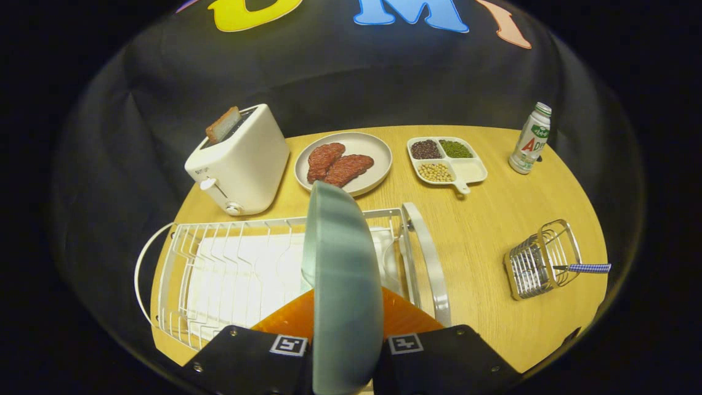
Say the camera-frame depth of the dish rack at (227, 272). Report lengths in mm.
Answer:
I'd say 274 millimeters.
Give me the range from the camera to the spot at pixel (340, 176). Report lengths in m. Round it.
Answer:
Looks like 0.38 meters.
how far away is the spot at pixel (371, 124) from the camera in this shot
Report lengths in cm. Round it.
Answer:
60 centimeters or so.
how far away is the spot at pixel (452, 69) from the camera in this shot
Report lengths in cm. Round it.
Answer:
Close to 43 centimeters.
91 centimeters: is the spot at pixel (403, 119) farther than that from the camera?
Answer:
No
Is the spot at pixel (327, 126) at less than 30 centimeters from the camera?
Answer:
No
